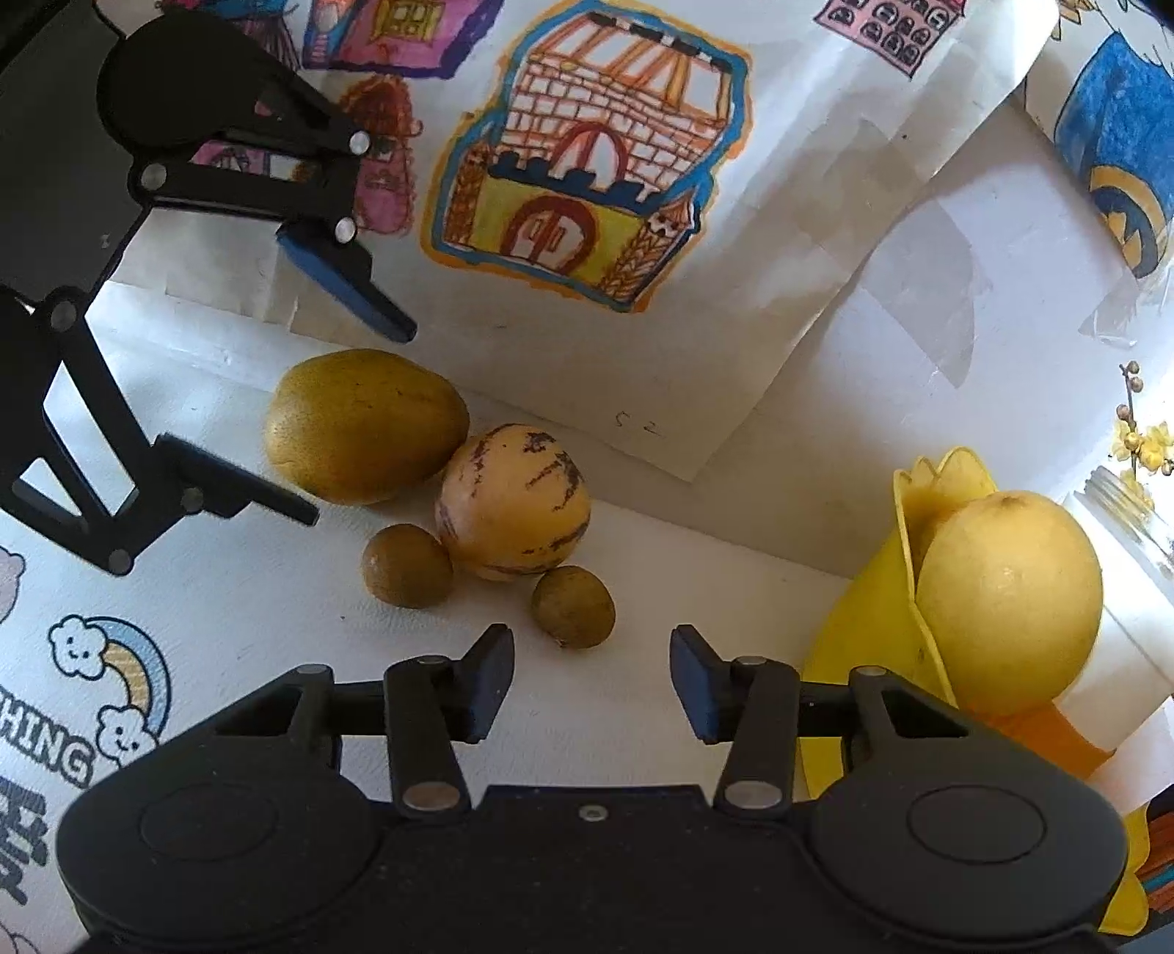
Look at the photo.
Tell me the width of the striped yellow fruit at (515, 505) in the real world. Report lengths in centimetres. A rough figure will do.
5 cm

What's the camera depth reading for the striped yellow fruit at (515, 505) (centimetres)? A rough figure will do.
17 cm

